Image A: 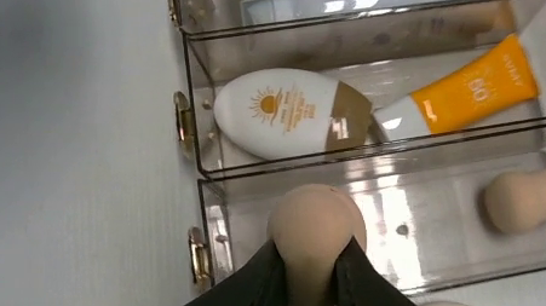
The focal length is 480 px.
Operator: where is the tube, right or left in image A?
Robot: right
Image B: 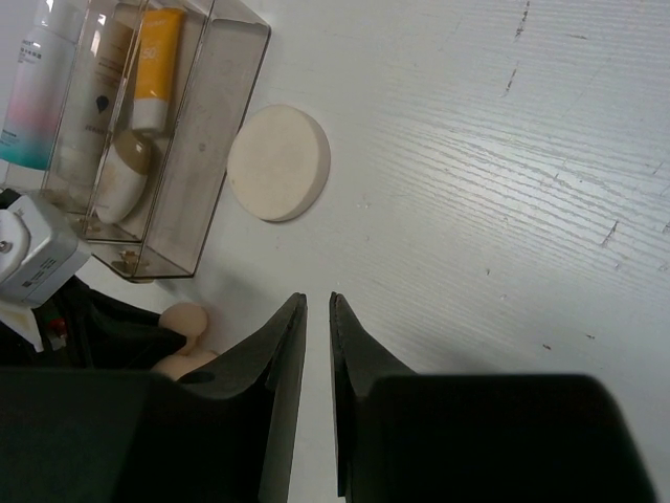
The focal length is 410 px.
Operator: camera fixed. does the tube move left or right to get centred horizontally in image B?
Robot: right
